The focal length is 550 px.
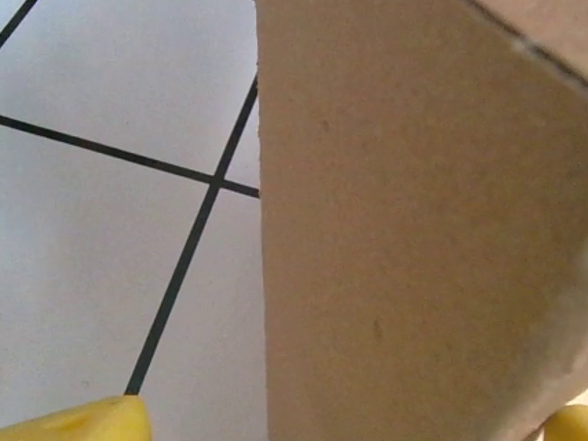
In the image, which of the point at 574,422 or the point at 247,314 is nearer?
the point at 574,422

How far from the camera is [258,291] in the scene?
18.6cm

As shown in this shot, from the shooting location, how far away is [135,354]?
0.564 ft

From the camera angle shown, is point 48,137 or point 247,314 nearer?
point 247,314

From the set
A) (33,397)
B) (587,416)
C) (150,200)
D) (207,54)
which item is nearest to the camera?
(587,416)

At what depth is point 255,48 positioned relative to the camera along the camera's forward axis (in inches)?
9.36

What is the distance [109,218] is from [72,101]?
0.05 meters

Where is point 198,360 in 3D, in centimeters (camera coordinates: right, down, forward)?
(-2.9, 4.4, 17.3)

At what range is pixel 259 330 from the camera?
179mm

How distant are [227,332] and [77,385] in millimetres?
46

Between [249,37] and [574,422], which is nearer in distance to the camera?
[574,422]

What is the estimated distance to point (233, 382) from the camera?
0.17m

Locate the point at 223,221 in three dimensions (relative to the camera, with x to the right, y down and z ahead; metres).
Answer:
(-0.025, 0.000, 0.197)

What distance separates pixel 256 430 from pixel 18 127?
138mm

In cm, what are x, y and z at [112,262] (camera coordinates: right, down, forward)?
(-6.0, 1.4, 18.5)

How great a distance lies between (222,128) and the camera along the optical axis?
21.6 cm

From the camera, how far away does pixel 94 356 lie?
171 mm

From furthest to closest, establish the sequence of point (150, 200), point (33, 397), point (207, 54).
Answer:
1. point (207, 54)
2. point (150, 200)
3. point (33, 397)

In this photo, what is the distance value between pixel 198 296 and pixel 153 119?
0.07 meters

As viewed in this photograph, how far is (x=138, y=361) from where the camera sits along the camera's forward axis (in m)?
0.17

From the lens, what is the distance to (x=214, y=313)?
180 mm

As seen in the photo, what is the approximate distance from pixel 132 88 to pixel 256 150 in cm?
5.5

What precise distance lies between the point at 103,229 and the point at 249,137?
0.211 feet
